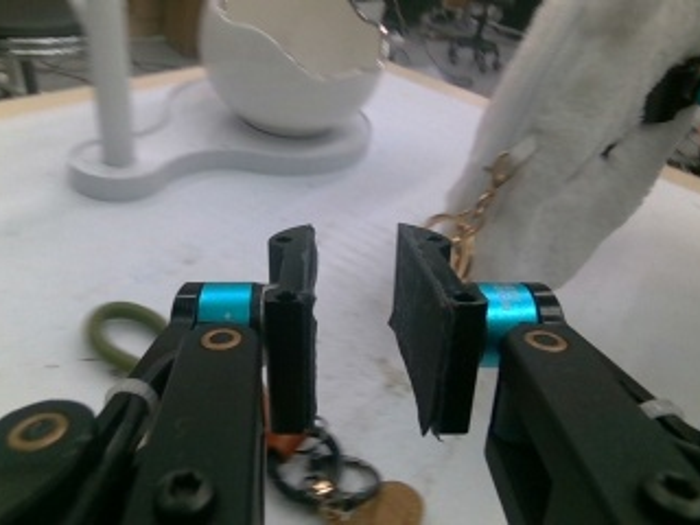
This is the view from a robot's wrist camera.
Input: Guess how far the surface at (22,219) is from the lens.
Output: 24 cm
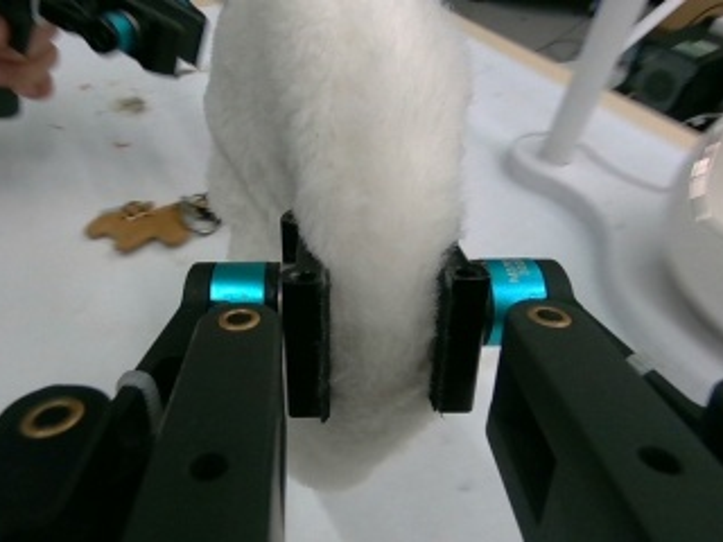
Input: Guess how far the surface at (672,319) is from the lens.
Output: 24 cm
